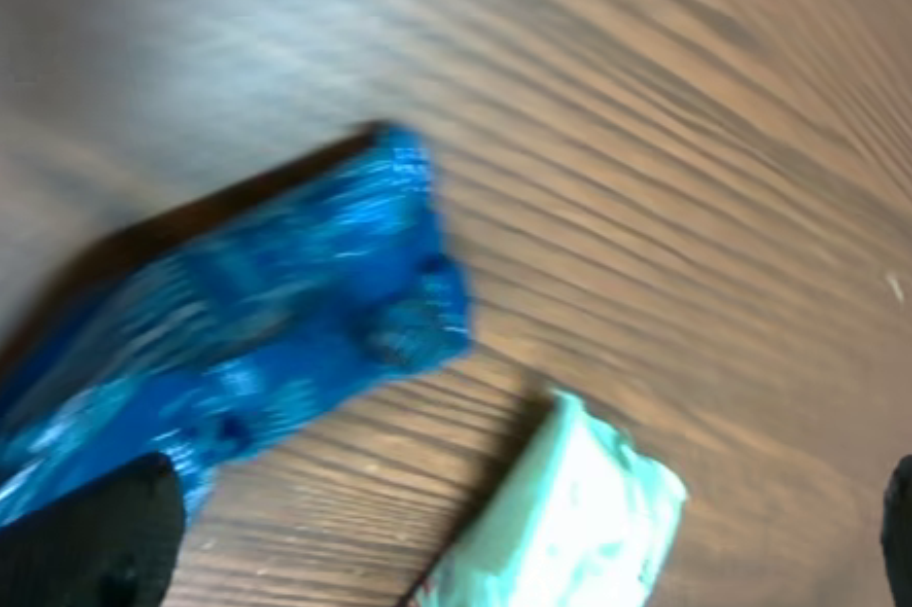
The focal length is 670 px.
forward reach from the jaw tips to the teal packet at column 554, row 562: 6 cm
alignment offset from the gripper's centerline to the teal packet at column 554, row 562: right 1 cm and down 8 cm
